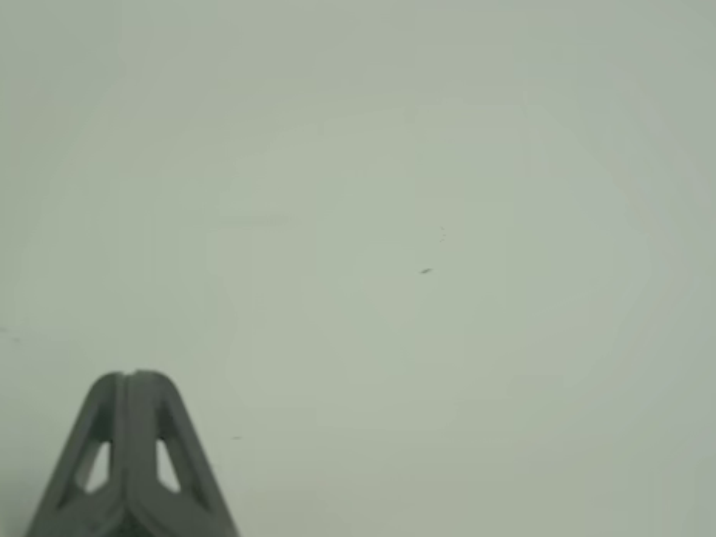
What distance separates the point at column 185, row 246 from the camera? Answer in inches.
24 in.
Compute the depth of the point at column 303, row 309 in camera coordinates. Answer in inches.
27 in.
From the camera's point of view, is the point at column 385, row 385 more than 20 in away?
Yes.
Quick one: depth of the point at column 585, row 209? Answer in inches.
26 in.
